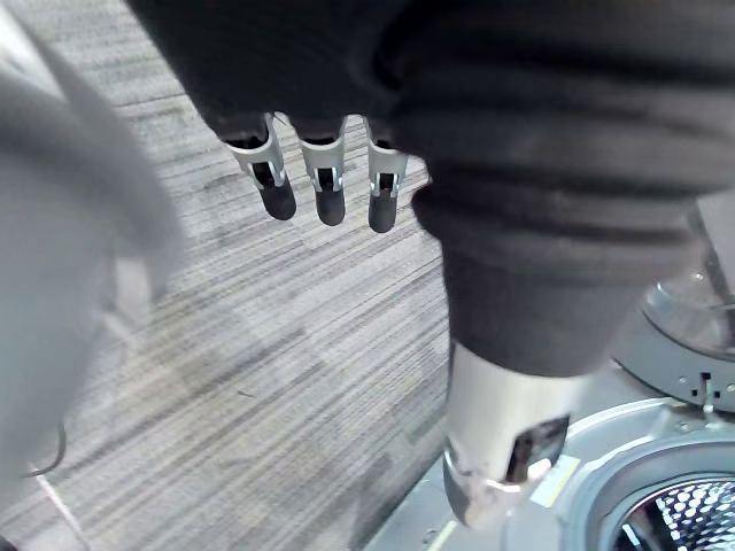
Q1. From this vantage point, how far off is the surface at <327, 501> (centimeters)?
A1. Close to 57.2 cm.

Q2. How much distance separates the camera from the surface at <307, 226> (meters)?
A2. Its depth is about 0.649 m.

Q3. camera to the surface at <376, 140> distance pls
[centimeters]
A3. That's 14.0 cm.

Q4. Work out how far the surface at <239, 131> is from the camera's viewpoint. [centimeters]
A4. The surface at <239, 131> sits about 10.4 cm away.

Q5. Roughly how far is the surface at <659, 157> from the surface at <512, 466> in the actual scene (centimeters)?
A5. That's roughly 7.5 cm.

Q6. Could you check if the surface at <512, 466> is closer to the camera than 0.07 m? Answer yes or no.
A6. No

